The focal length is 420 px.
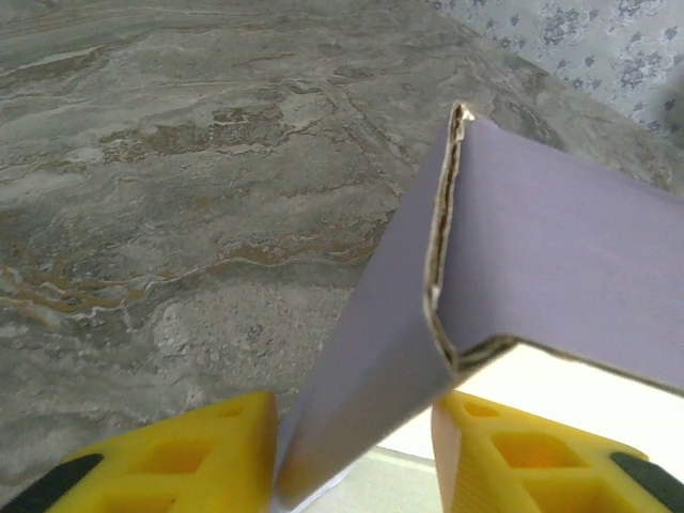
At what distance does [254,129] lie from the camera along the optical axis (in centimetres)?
27.3

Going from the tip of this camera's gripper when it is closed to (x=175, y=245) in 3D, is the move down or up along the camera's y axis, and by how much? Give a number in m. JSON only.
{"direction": "up", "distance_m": 0.041}

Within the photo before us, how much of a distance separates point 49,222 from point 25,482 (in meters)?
0.109

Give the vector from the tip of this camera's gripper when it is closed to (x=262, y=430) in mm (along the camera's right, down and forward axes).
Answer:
(-18, -2, -13)

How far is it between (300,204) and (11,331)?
0.474 feet

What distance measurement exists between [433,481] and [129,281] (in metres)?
0.152

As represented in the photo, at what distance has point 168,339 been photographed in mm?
171

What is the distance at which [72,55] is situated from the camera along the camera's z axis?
26.7cm

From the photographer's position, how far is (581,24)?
54.1 centimetres

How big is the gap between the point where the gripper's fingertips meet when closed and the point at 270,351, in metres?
0.095

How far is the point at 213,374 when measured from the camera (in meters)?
0.168

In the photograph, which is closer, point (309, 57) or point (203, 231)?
point (203, 231)

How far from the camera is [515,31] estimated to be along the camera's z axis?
0.586 m

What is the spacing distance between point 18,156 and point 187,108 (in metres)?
0.098

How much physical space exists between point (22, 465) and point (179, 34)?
30.4 cm

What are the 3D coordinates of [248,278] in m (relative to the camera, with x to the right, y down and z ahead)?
(-0.047, 0.010, 0.201)

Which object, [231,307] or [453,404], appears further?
[231,307]

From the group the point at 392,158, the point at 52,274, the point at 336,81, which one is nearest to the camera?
the point at 52,274

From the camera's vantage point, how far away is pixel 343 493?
6.03 inches

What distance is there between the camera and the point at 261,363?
176mm

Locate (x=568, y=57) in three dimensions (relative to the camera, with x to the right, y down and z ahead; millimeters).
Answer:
(303, -274, 569)

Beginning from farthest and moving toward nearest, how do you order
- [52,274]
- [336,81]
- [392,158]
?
[336,81]
[392,158]
[52,274]

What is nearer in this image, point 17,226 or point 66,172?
point 17,226

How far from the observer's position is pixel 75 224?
19.1 cm

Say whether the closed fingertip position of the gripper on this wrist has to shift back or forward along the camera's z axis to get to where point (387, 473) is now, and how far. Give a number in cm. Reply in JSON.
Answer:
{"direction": "forward", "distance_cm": 6.9}

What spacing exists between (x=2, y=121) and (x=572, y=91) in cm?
54.6

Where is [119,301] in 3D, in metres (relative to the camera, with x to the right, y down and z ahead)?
(-0.096, 0.019, 0.175)
